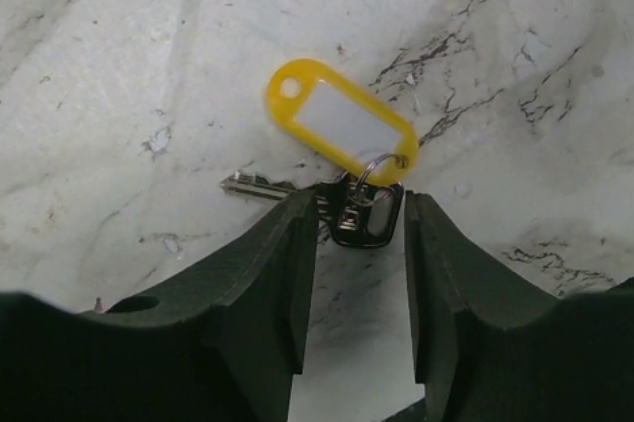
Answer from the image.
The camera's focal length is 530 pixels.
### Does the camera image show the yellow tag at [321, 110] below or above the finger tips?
above

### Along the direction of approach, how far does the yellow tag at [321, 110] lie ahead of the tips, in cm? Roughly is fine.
approx. 2 centimeters

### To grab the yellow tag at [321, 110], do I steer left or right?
left

